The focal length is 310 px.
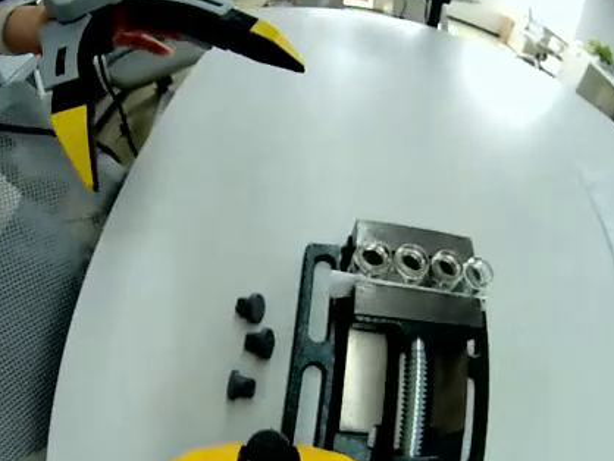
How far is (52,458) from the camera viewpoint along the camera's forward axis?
0.117 m

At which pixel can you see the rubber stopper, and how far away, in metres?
[266, 449], 0.098 metres

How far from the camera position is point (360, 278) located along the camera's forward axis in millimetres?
160

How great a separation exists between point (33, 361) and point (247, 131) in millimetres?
287

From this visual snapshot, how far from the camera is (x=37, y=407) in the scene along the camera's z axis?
14.8 cm

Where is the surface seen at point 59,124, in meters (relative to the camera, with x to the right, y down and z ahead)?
(-0.119, -0.063, 0.114)

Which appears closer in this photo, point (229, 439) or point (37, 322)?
point (229, 439)

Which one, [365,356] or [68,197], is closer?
[365,356]

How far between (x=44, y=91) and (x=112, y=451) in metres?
0.226

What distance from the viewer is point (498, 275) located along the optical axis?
217mm

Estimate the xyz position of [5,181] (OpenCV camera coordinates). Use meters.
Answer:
(-0.244, -0.061, 0.167)

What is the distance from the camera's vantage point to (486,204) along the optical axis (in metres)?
0.258

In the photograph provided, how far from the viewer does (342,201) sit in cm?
24.5

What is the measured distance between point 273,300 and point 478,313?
0.128 meters

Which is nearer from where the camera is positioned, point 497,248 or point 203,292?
point 203,292

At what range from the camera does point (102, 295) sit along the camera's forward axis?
0.192 meters

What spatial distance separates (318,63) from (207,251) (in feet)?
1.024

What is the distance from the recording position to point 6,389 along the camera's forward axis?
129 mm
